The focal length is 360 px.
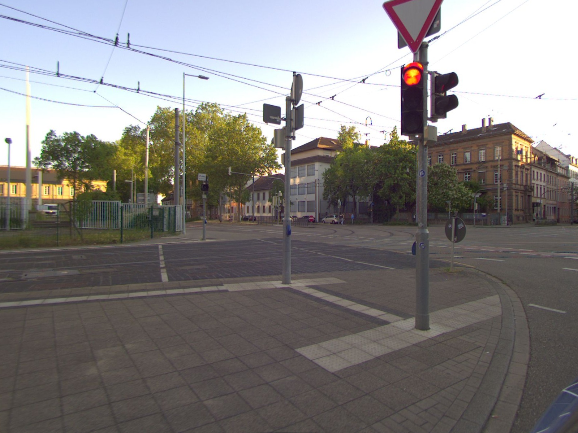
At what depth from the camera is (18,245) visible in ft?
48.5

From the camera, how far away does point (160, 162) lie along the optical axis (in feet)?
208

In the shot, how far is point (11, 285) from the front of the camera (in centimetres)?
661

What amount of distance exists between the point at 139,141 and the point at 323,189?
3790 centimetres

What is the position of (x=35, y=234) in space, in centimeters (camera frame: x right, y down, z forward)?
(-1344, 89, 1893)

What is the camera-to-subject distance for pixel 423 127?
4397mm

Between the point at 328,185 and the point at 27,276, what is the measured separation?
52.6 metres

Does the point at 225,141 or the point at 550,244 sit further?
the point at 225,141

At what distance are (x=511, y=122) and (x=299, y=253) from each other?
7191 cm

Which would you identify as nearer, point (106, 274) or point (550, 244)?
point (106, 274)

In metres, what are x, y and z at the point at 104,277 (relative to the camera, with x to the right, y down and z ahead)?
(-3.85, 1.22, 7.46)

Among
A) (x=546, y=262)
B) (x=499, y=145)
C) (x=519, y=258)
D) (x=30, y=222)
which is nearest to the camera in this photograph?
(x=546, y=262)

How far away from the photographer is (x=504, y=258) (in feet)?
34.6

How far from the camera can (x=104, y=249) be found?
13.2 metres

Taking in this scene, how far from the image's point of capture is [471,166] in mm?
66874

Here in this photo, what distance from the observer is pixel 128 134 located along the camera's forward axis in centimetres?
6353

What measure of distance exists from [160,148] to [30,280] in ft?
198

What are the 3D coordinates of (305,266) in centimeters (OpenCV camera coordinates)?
(43, 122, 922)

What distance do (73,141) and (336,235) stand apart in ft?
47.7

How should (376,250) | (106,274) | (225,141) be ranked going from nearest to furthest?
(106,274)
(376,250)
(225,141)

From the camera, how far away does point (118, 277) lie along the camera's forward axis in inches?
295

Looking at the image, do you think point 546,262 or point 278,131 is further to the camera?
point 546,262

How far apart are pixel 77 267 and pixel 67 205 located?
7980 mm
